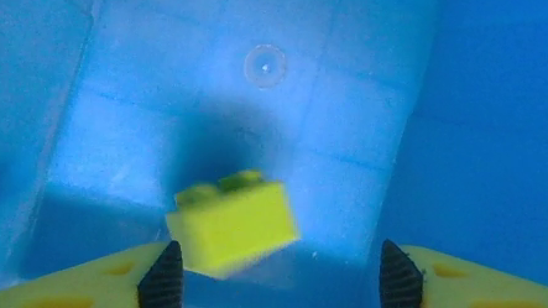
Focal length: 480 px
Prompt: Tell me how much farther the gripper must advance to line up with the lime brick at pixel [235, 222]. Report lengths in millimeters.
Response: 42 mm

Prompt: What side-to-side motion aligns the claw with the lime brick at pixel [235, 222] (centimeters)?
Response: 1.4 cm to the left

